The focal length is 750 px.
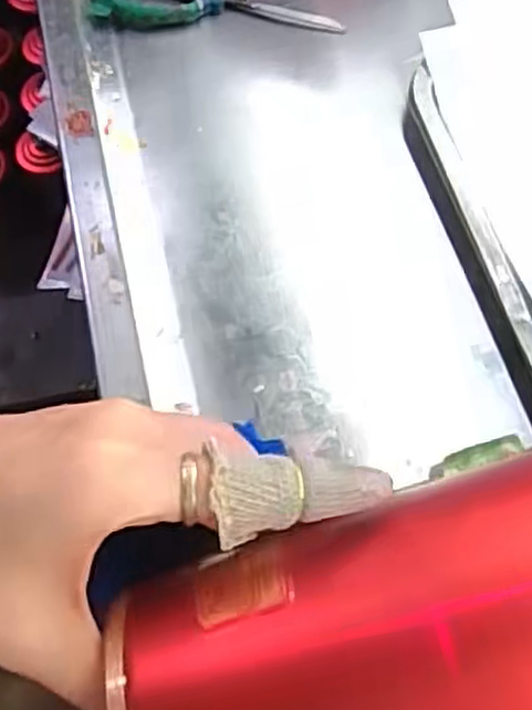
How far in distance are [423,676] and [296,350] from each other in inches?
7.06

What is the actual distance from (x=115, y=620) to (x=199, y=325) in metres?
0.16

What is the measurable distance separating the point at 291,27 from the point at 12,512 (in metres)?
0.36

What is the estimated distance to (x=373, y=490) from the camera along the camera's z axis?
248 mm

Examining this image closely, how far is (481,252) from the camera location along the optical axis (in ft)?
1.30

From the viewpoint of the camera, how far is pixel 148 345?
0.38 meters

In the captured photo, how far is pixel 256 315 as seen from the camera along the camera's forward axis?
39.7cm

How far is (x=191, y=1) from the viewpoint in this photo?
1.479 ft

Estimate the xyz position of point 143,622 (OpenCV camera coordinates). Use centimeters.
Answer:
(-4.0, 8.2, 26.4)

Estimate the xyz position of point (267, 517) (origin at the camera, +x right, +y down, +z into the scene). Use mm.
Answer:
(0, 46, 241)

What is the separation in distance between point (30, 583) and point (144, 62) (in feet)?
1.06

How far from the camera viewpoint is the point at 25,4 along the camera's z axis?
99.7 centimetres

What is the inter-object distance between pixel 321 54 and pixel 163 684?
1.200 feet

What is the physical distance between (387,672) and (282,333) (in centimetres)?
18.4

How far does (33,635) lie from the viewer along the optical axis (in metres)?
0.25

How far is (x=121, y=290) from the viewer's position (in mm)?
387

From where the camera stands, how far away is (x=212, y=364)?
38.5 cm

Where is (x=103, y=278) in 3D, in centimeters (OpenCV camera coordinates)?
(-8.6, -4.2, 38.9)

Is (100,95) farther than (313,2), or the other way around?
(313,2)
